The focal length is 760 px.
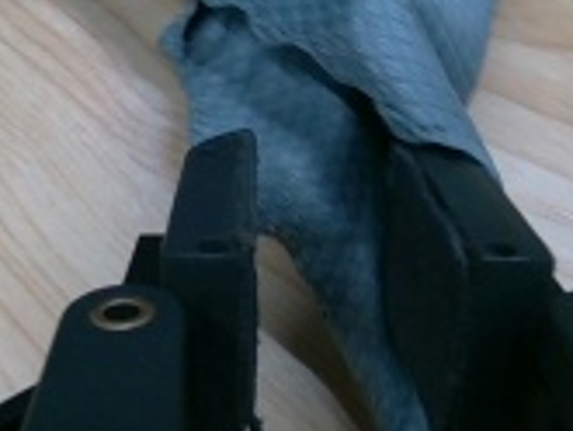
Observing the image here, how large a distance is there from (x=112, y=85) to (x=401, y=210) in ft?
0.238

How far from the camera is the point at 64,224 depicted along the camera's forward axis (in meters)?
0.130

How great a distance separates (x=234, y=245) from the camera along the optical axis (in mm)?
75

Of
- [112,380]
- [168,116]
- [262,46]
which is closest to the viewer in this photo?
[112,380]

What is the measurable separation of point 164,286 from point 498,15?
10.8 centimetres

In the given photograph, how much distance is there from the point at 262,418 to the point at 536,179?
65mm

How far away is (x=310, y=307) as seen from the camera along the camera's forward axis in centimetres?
12.5

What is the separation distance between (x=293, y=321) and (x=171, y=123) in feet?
0.143

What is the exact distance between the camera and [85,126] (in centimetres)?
13.8

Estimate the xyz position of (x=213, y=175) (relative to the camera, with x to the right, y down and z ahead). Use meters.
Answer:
(-0.009, -0.005, 0.088)

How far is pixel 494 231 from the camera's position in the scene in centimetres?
7.8

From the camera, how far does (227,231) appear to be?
0.253 feet

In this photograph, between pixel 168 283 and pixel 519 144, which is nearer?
pixel 168 283

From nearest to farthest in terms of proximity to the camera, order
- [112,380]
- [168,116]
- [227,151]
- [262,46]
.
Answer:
[112,380], [227,151], [262,46], [168,116]

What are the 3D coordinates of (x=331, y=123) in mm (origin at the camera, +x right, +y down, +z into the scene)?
(6, -13, 103)

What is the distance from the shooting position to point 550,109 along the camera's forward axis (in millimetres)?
145

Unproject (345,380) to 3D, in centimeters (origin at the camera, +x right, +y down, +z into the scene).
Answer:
(0.9, 2.6, 12.1)

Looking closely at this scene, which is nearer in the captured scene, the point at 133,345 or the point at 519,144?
the point at 133,345

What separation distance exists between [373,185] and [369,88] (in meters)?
0.013

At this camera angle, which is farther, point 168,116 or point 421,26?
point 168,116

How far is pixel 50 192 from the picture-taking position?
0.132 m

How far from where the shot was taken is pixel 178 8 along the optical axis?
0.493 feet

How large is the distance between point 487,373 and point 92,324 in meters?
0.038
